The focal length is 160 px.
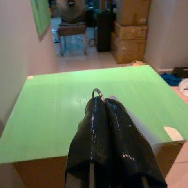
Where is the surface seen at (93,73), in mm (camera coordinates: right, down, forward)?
(-5, -99, 768)

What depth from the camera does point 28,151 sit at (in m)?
0.413

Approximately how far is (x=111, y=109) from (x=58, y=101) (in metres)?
0.526

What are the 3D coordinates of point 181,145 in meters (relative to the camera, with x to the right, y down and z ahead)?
(0.246, 0.145, 0.450)

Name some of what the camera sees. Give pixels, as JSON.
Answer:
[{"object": "keys", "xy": [98, 93]}]

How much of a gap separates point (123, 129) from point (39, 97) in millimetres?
585

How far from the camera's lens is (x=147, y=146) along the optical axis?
6.3 cm

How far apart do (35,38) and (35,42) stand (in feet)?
0.076

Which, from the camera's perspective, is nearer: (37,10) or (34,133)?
(34,133)

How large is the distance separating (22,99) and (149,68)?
1.942 feet

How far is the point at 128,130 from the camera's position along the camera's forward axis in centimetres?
6.6

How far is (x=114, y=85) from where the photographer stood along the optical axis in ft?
2.166

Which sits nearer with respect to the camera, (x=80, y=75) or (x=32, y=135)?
(x=32, y=135)

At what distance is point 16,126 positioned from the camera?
487 mm

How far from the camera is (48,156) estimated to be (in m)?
0.399

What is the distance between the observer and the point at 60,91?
0.644 meters

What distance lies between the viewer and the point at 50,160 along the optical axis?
407mm

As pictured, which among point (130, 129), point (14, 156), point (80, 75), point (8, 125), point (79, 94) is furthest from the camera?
point (80, 75)
